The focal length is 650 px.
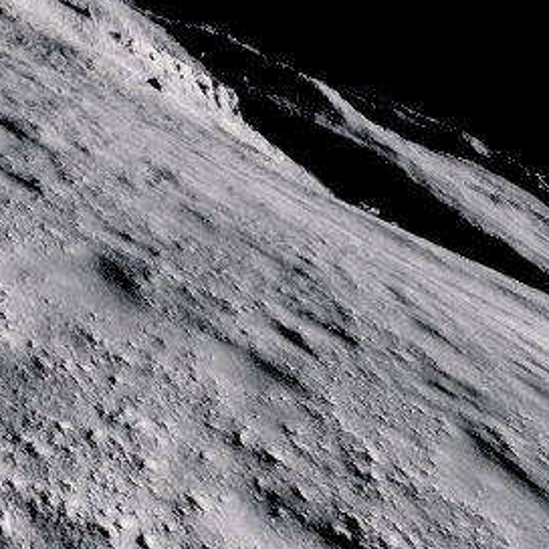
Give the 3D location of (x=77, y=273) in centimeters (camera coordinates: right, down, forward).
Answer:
(-178, 2, 578)

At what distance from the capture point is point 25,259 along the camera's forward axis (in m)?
5.54

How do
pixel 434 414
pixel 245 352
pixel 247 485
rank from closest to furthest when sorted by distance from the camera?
pixel 247 485, pixel 245 352, pixel 434 414

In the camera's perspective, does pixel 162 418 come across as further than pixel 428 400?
No

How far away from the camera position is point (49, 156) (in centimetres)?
927

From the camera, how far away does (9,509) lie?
9.08 feet

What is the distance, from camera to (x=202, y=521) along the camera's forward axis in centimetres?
333

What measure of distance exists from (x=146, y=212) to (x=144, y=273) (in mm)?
2459

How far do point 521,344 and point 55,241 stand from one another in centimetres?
1048

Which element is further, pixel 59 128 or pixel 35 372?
pixel 59 128

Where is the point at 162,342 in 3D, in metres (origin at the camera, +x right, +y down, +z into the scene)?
(-0.93, 0.58, 5.24)

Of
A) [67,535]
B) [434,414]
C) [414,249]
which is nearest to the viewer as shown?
[67,535]

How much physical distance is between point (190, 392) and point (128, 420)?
0.78 meters

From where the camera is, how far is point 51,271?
556 centimetres

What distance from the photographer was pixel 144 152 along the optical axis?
44.0 ft

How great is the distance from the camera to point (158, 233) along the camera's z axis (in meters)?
8.20

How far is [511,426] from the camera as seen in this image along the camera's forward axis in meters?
7.38

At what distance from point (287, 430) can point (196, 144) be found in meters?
44.9

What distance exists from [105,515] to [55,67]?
186ft

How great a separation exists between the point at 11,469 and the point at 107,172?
7.56 metres

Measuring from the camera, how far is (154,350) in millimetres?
5030

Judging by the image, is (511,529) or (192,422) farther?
(511,529)

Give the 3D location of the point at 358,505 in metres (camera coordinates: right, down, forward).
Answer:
(0.56, 1.57, 4.23)
